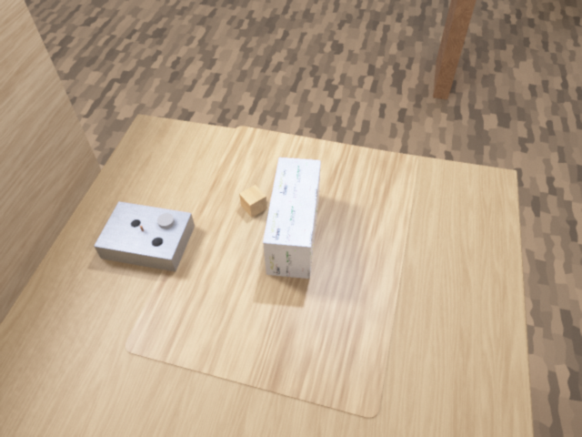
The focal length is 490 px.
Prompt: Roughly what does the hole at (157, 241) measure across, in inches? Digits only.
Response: 0.7

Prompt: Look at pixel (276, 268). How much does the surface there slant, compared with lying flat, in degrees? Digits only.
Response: 90

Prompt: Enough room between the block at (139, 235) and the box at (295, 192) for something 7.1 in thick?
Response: Nope.

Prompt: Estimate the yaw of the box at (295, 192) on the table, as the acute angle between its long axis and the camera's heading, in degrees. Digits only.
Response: 8

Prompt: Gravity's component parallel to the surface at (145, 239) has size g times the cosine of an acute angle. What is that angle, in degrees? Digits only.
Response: 90

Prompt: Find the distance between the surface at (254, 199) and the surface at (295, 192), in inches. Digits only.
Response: 3.4

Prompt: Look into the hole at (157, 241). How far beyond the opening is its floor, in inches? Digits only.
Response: 0.6

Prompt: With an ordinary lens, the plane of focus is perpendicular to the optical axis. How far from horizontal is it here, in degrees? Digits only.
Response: 38

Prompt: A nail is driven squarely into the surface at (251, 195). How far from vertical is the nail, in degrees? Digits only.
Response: 0

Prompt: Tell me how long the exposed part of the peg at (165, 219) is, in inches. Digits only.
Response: 0.3

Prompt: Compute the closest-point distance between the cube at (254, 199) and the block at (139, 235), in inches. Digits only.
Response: 3.2

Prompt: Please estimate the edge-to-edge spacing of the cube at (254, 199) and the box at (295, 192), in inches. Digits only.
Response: 0.7

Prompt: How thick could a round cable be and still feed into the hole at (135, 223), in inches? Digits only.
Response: 0.6

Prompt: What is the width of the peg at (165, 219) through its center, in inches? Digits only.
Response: 0.9

